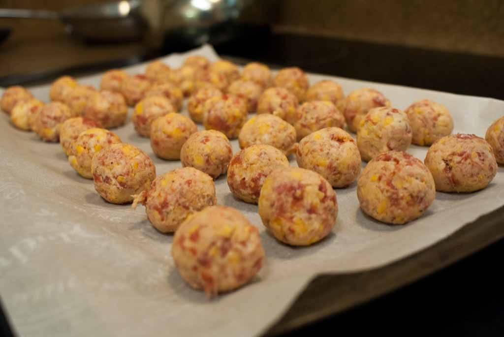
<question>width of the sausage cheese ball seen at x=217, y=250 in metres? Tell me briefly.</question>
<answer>Somewhere near 0.035 m.</answer>
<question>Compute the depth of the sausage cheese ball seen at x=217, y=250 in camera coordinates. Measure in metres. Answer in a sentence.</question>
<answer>The sausage cheese ball seen at x=217, y=250 sits about 0.287 m away.</answer>
